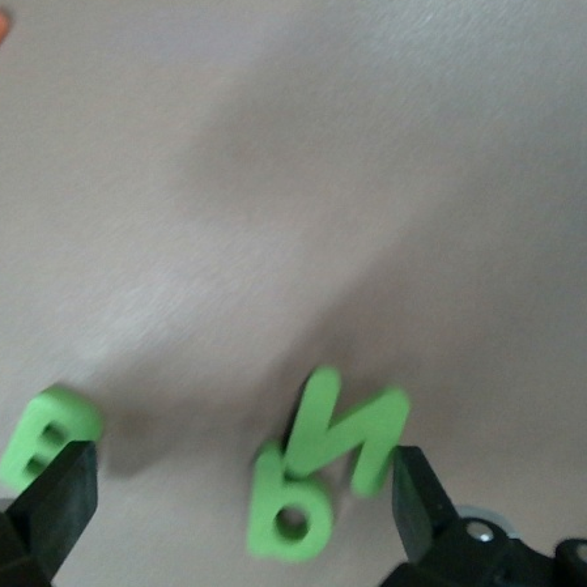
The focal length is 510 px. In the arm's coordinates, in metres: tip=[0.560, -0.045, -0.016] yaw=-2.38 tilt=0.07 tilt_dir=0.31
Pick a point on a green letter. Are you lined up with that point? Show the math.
Green letter: at (271, 537)
Where the gripper would land: (245, 470)
Gap right in the image: about 0.010 m
Gap up in the image: about -0.013 m
Image right, in the arm's axes = (cos(yaw), sin(yaw)) = (cos(-2.38), sin(-2.38)) = (-0.724, -0.690)
Image up, in the arm's axes = (-sin(yaw), cos(yaw)) = (0.690, -0.724)
Move = gap right * image right + gap up * image up = 0.010 * (-0.724, -0.690) + (-0.013) * (0.690, -0.724) = (-0.016, 0.003) m
New position = tip + move = (0.560, -0.045) + (-0.016, 0.003) = (0.544, -0.042) m
Length of the move = sqrt((-0.016)^2 + 0.003^2) = 0.016 m
Lined up (within 0.02 m)? 0.016 < 0.02, so yes
